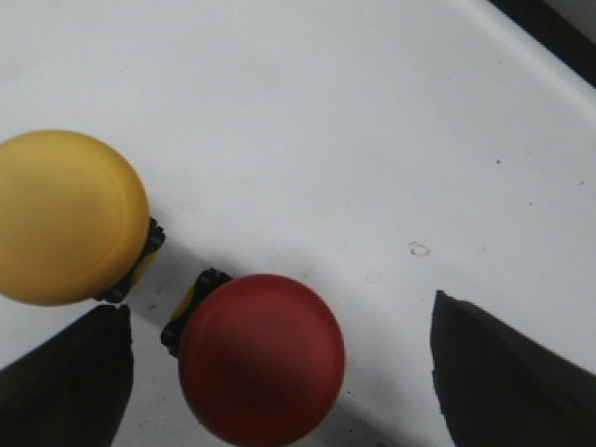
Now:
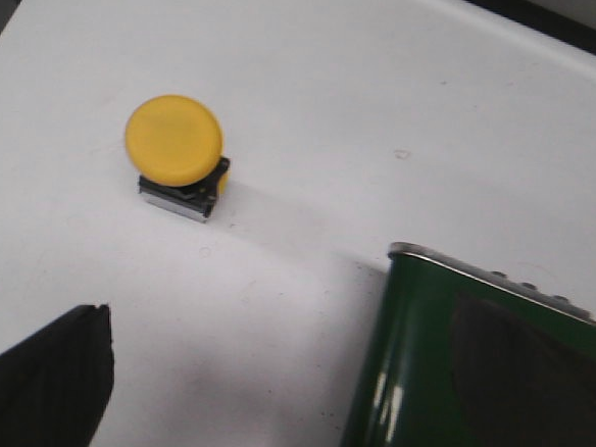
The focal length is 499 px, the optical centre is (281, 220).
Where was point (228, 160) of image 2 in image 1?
[161, 233]
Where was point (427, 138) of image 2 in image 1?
[457, 234]
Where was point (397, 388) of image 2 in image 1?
out of view
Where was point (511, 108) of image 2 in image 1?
[575, 216]
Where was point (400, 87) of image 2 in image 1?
[439, 152]
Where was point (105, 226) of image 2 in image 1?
out of view
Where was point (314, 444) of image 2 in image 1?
out of view
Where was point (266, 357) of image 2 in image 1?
out of view
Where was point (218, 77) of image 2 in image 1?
[188, 76]
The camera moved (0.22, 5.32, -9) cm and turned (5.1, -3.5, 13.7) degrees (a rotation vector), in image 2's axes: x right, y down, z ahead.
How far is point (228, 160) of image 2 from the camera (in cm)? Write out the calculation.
Same point in image 1: (161, 233)
Lens distortion: small
Corrected for the turn = (161, 233) rotated by (-5.1, 3.5, -13.7) degrees = (203, 301)
Disparity in y = 301 - 160 = 141 px
Pixels from centre = 301 - 220 = 81 px
Depth = (focal length * move down - pixels from centre * move ahead) / disparity = (499 * 5.32 - 81 * (-9)) / 141 = (2654.68 - (-729)) / 141 = 3383.68 / 141 = 24.0 cm
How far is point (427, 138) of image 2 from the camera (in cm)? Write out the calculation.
Same point in image 1: (457, 234)
Lens distortion: small
Corrected for the turn = (457, 234) rotated by (-5.1, 3.5, -13.7) degrees = (496, 232)
Disparity in y = 232 - 138 = 94 px
Pixels from centre = 232 - 220 = 12 px
Depth = (focal length * move down - pixels from centre * move ahead) / disparity = (499 * 5.32 - 12 * (-9)) / 94 = (2654.68 - (-108)) / 94 = 2762.68 / 94 = 29.4 cm
